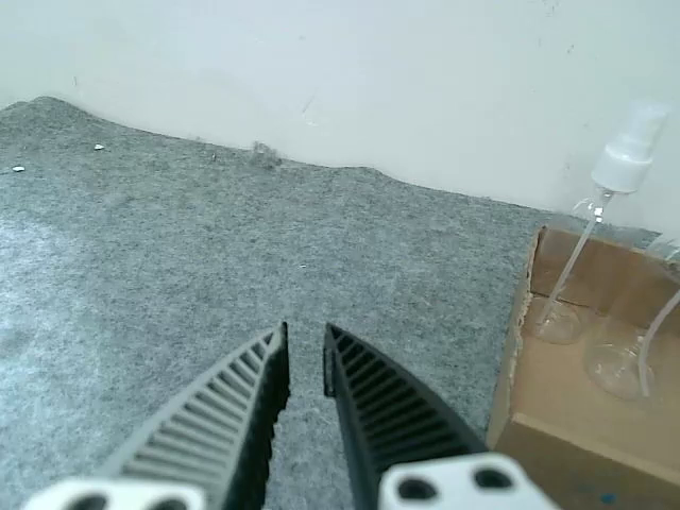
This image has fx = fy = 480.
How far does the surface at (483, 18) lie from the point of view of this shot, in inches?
17.8
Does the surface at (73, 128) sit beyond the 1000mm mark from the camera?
no
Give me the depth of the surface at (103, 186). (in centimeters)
46.0
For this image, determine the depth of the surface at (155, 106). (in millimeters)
625
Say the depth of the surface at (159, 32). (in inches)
22.2
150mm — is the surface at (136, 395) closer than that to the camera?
no
